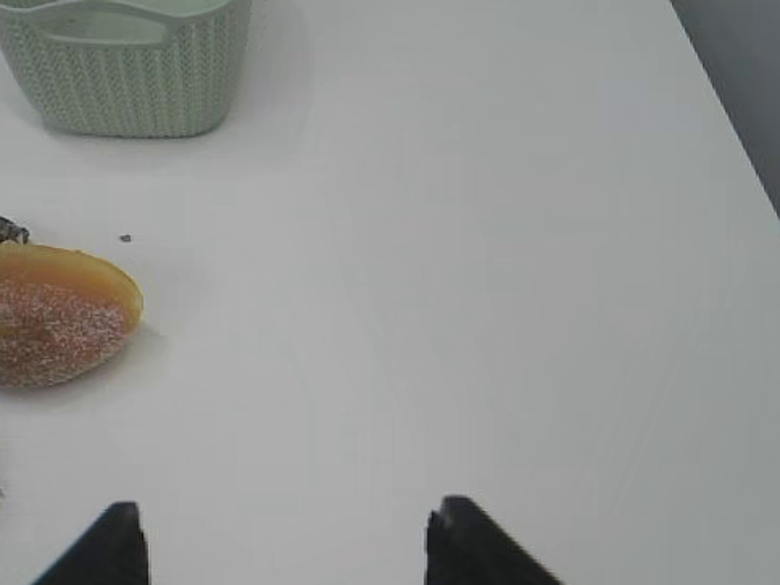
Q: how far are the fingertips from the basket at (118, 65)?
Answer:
0.396m.
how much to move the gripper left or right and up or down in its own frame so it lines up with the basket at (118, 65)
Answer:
0.087m left and 0.037m up.
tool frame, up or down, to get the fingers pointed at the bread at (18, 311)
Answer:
Down.
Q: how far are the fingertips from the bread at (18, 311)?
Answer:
0.264m.
